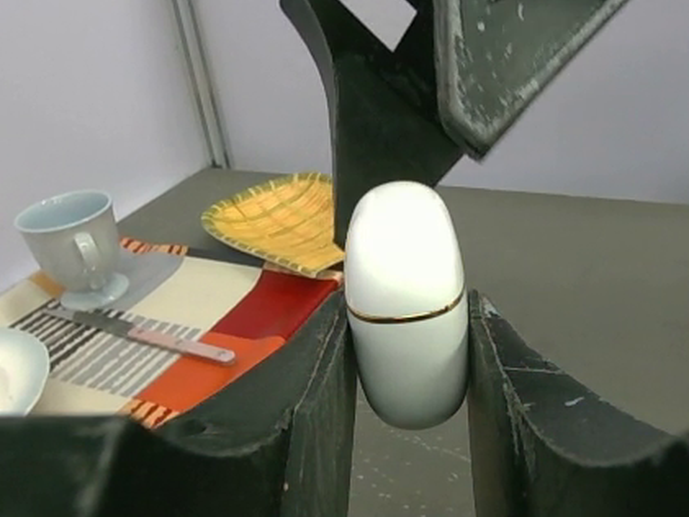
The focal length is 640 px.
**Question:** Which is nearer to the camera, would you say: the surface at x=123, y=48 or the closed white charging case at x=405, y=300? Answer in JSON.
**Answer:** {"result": "closed white charging case at x=405, y=300"}

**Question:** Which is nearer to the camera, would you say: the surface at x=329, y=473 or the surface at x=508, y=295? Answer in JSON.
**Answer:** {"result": "surface at x=329, y=473"}

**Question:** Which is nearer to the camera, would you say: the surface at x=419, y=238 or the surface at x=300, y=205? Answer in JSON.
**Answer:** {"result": "surface at x=419, y=238"}

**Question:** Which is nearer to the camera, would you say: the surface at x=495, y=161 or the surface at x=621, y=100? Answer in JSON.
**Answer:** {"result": "surface at x=621, y=100"}

